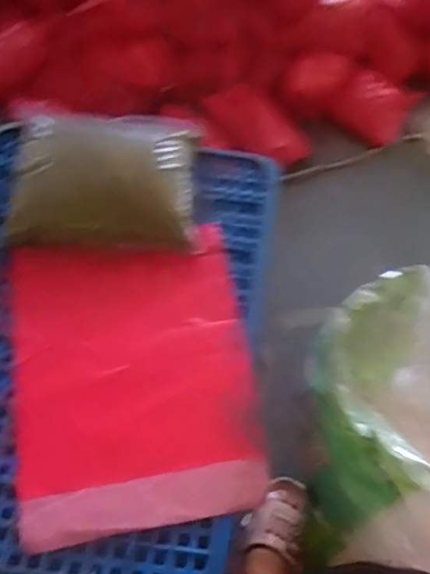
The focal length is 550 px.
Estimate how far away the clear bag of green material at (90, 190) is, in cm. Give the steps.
Endpoints: (12, 190), (193, 190)
Physical size: about 23.1 cm
Size in the image = 193 - 12 = 181 px
Distance = focal length * physical size / size in the image = 550 * 23.1 / 181 = 70.2 cm
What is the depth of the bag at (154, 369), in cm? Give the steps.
Endpoints: (138, 250), (138, 530)
Physical size: about 31.6 cm
Size in the image = 530 - 250 = 280 px
Distance = focal length * physical size / size in the image = 550 * 31.6 / 280 = 62.1 cm
